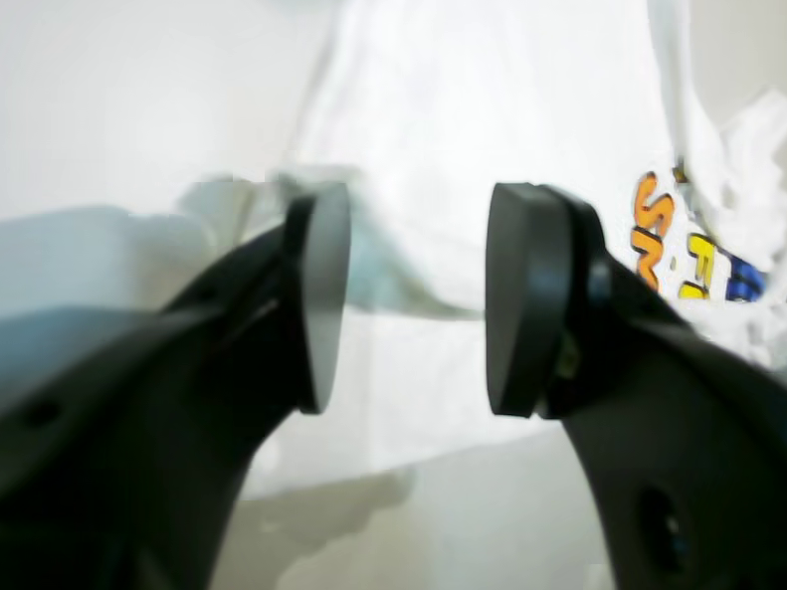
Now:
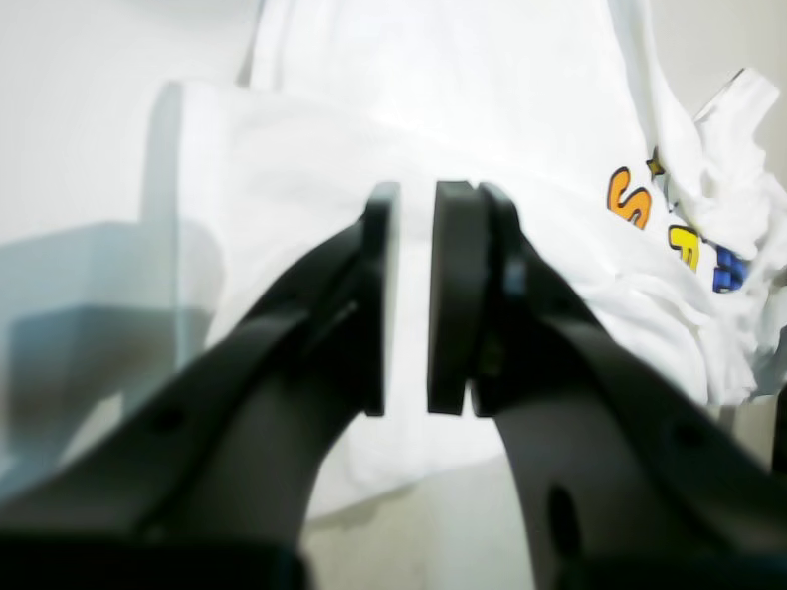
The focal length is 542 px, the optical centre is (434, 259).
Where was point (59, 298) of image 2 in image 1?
[161, 243]
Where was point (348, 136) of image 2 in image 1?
[412, 120]
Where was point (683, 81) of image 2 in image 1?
[710, 95]
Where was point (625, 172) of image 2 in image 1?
[652, 177]
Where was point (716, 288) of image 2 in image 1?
[730, 297]
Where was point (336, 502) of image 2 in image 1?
[377, 462]
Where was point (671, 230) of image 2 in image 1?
[690, 237]
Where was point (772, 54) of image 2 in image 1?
out of view
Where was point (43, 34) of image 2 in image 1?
[166, 3]
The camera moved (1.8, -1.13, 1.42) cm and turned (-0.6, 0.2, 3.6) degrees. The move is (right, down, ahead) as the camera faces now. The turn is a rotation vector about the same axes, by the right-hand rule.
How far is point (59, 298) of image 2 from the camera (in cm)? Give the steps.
In image 1: (161, 243)
Lens distortion: small
With the camera's turn undone = (161, 243) rotated by (0.6, -0.2, -3.6) degrees = (158, 255)
Shift in x = 158 − 59 = 99 px
Pixels from centre = 158 − 434 = -276 px
Depth = (focal length × move right − pixels from centre × move ahead) / shift = (542 × 1.8 − (-276) × 1.42) / 99 = (975.6 − (-391.92)) / 99 = 1367.52 / 99 = 13.8 cm
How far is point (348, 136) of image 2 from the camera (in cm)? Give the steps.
In image 1: (412, 120)
Lens distortion: small
With the camera's turn undone = (412, 120) rotated by (0.6, -0.2, -3.6) degrees = (401, 116)
Shift in x = 401 − 348 = 53 px
Pixels from centre = 401 − 434 = -33 px
Depth = (focal length × move right − pixels from centre × move ahead) / shift = (542 × 1.8 − (-33) × 1.42) / 53 = (975.6 − (-46.86)) / 53 = 1022.46 / 53 = 19.3 cm
